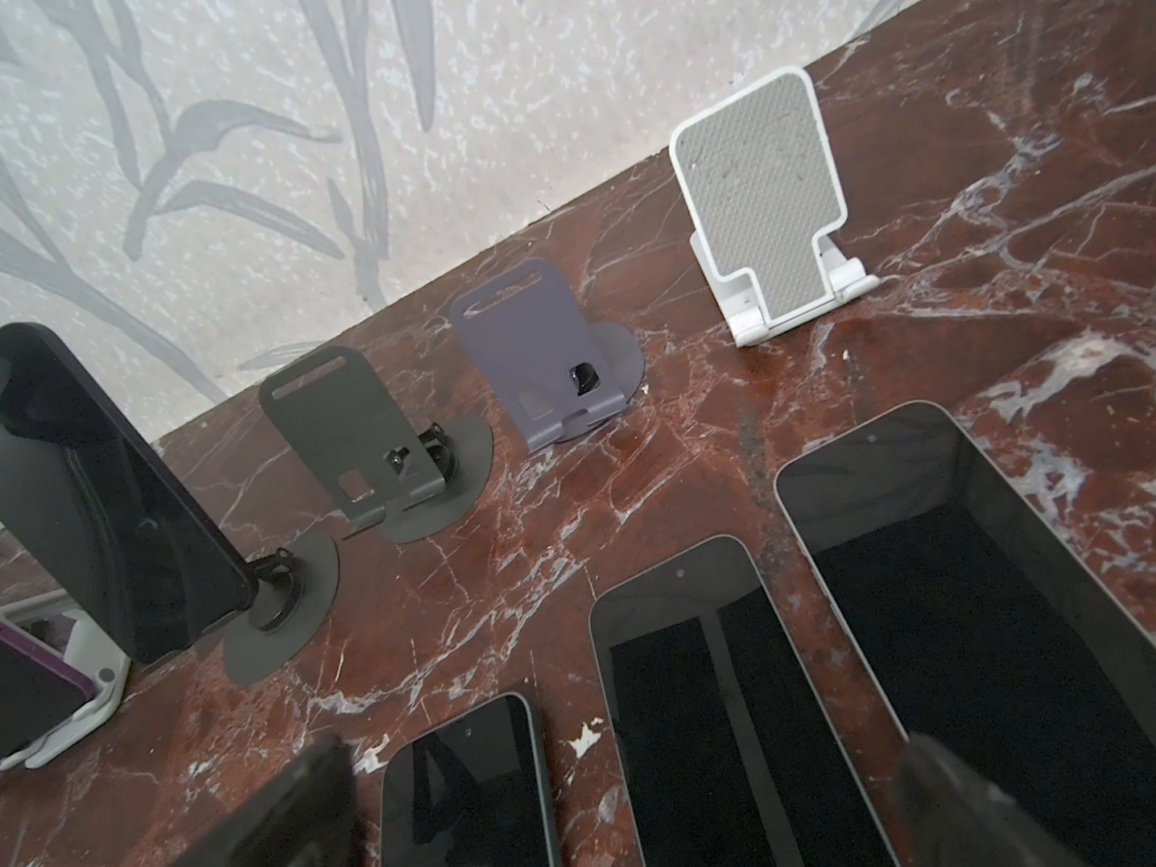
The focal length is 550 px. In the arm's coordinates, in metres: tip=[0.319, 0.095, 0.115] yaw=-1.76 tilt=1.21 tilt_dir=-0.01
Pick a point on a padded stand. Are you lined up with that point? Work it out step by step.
Padded stand: at (753, 159)
Spot straight below the gripper: (758, 838)
Offset right in the picture ~ 0.056 m
Offset up in the picture ~ 0.229 m
Picture right, in the arm's axes = (cos(yaw), sin(yaw)) = (cos(-1.76), sin(-1.76)) = (-0.188, -0.982)
Picture up, in the arm's axes = (-sin(yaw), cos(yaw)) = (0.982, -0.188)
Move = offset right * picture right + offset up * picture up = 0.056 * (-0.188, -0.982) + 0.229 * (0.982, -0.188) = (0.214, -0.098) m
Goal = tip + move = (0.319, 0.095) + (0.214, -0.098) = (0.533, -0.003) m
Distance to move = sqrt(0.214**2 + (-0.098)**2) = 0.235 m
Lined up (within 0.02 m)? 0.235 >= 0.02, so no
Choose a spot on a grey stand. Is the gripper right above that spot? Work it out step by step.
Grey stand: at (275, 629)
Spot straight below the gripper: (758, 838)
Offset right in the picture ~ -0.261 m
Offset up in the picture ~ 0.108 m
Picture right, in the arm's axes = (cos(yaw), sin(yaw)) = (cos(-1.76), sin(-1.76)) = (-0.188, -0.982)
Picture up, in the arm's axes = (-sin(yaw), cos(yaw)) = (0.982, -0.188)
Move = offset right * picture right + offset up * picture up = -0.261 * (-0.188, -0.982) + 0.108 * (0.982, -0.188) = (0.155, 0.236) m
Goal = tip + move = (0.319, 0.095) + (0.155, 0.236) = (0.474, 0.331) m
Distance to move = sqrt(0.155**2 + 0.236**2) = 0.282 m
Lined up (within 0.02 m)? 0.282 >= 0.02, so no
